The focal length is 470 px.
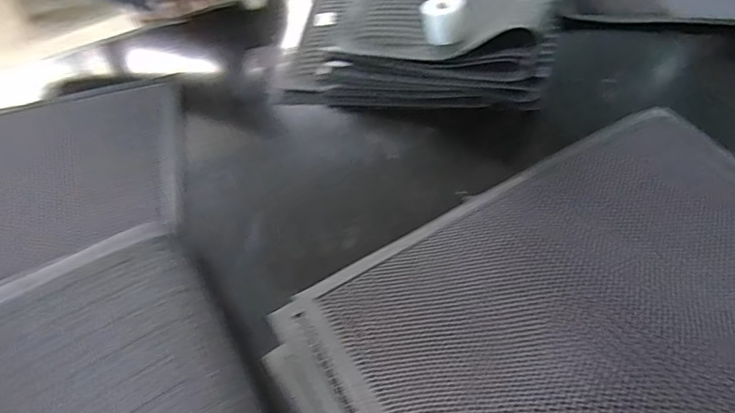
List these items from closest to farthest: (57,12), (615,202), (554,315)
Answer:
1. (554,315)
2. (615,202)
3. (57,12)

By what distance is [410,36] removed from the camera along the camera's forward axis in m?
0.920

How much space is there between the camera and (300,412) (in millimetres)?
608

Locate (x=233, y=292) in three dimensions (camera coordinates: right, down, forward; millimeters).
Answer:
(-198, 128, 711)

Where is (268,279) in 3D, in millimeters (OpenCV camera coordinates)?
(-150, 112, 730)

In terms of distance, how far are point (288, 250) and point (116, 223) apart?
1.119 feet

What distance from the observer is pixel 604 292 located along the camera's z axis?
614 mm

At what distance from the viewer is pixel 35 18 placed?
7.123ft

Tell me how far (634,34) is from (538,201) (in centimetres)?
51.0

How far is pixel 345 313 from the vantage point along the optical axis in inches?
26.41

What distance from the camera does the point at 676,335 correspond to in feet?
1.841

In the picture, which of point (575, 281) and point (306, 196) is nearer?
point (575, 281)

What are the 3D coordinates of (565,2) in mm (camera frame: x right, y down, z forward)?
(437, -448, 1038)

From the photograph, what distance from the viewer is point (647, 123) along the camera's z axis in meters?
0.840

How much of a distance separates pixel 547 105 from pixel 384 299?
1.590 ft

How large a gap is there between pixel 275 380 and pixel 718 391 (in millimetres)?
531

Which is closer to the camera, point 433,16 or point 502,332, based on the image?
point 502,332

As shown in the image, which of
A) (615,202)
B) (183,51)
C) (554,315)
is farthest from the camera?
(183,51)

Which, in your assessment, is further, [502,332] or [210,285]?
[210,285]

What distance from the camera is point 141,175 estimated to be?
35.39 inches

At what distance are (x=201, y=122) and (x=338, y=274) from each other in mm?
470

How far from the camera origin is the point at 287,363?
0.646m

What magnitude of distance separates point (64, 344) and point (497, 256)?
58.4cm
